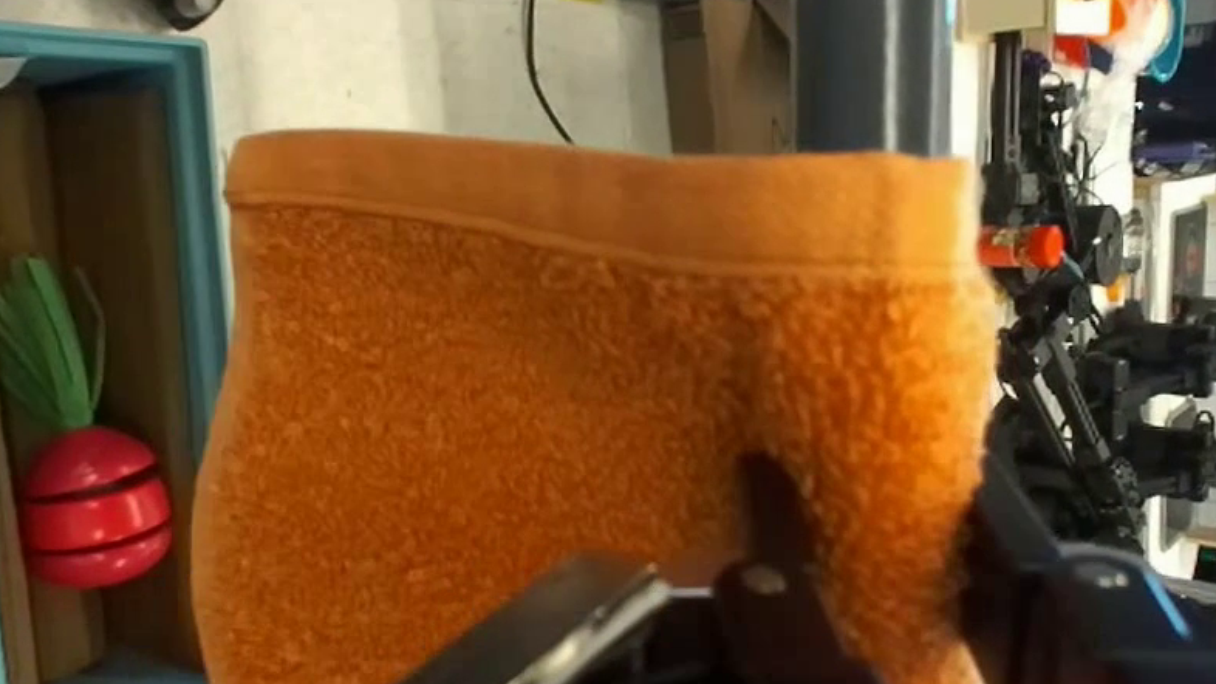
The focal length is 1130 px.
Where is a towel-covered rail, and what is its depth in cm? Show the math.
Location: (871, 11)
Edge pixels: (795, 6), (953, 6)
Size in the image = 953 − 795 = 158 px
Physical size ≈ 2.0 cm
Distance from the camera = focal length × physical size / size in the image = 1130 × 2.0 / 158 = 14.3 cm
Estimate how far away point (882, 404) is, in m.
0.144
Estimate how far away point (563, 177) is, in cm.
15.8
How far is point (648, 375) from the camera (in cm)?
15.7
